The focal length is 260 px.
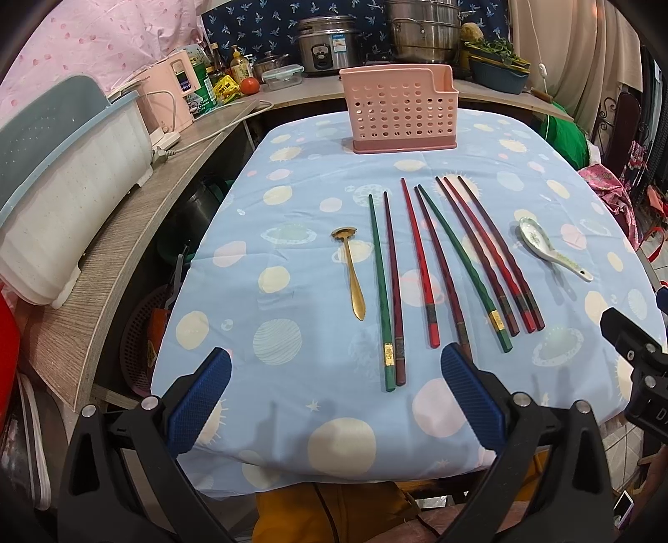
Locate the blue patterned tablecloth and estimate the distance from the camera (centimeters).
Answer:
(291, 334), 22.4 centimeters

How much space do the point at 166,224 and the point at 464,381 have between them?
694 mm

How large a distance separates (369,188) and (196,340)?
11.14 inches

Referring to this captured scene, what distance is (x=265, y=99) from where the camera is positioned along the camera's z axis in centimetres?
65.7

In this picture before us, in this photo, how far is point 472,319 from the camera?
201 millimetres

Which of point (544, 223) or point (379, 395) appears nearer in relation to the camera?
point (379, 395)

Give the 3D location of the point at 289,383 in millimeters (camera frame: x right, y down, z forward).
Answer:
(-37, 93, 197)

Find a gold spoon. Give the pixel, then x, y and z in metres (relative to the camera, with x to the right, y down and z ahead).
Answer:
[353, 275], at (0.019, 0.004, 0.252)

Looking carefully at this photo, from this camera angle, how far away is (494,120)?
0.454m

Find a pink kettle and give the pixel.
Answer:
(171, 96)

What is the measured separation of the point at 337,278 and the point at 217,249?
17.1cm

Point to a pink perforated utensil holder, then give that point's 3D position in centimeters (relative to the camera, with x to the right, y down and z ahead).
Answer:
[402, 111], at (10.6, -24.6, 33.0)

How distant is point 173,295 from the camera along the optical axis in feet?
1.746

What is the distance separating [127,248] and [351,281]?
28.7cm

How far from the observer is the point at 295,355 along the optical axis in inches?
8.34

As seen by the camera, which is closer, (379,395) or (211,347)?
(379,395)

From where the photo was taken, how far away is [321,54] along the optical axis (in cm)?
67.1

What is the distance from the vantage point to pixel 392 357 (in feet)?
0.636

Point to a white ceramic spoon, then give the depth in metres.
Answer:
(550, 248), 0.223 metres

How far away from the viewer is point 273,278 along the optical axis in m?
0.267

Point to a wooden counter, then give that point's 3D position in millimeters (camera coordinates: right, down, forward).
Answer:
(124, 233), at (-302, -54, 276)

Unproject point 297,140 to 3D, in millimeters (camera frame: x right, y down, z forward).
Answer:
(-75, -271, 481)

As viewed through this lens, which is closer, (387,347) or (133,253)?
(387,347)
